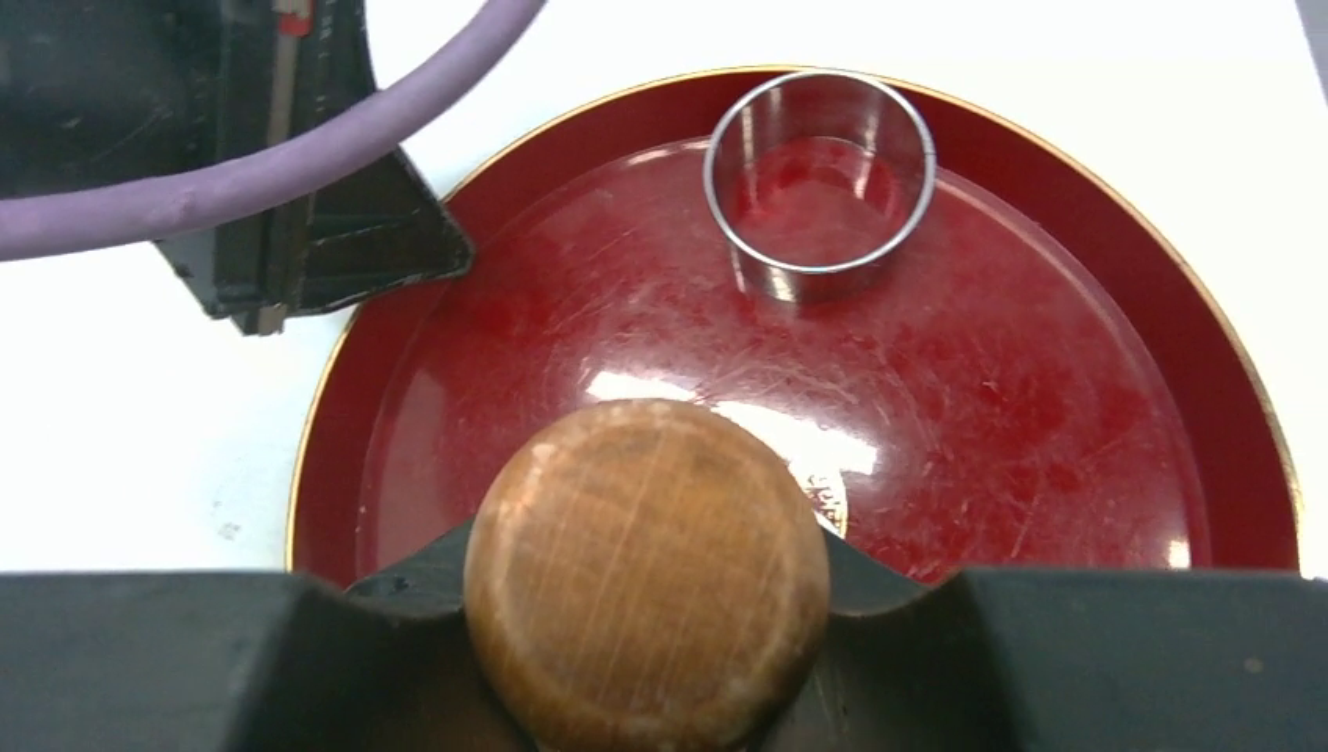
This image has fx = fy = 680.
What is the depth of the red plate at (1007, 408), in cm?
21.4
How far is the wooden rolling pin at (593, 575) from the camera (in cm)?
7.3
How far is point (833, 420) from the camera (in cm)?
22.9
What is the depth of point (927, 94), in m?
0.22
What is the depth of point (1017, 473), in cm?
21.3
